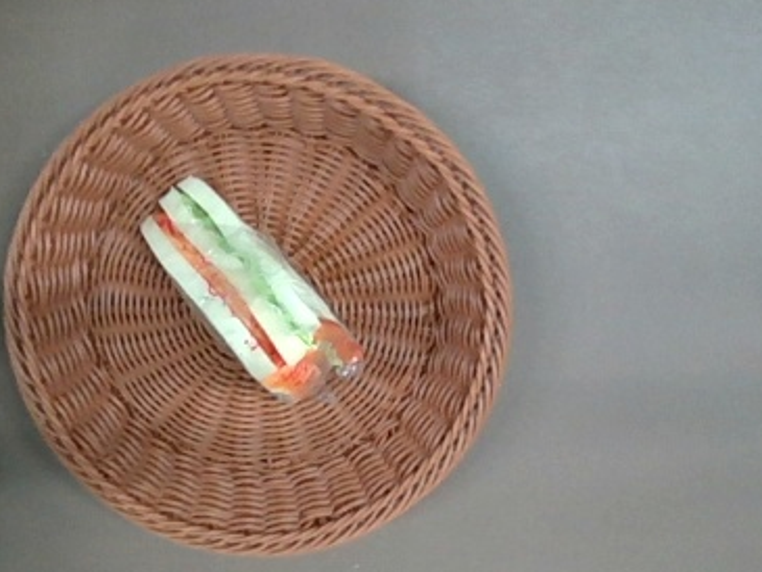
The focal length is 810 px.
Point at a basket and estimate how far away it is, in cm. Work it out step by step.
Pixel: (416, 383)
Opposite edges: (5, 305), (510, 305)
Size in pixels = 510 - 5 = 505 px
Real size: about 29.2 cm
Distance from the camera = focal length * real size / size in pixels = 810 * 29.2 / 505 = 46.8 cm
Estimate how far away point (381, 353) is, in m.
0.513
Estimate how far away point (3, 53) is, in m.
0.496
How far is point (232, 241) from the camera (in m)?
0.441
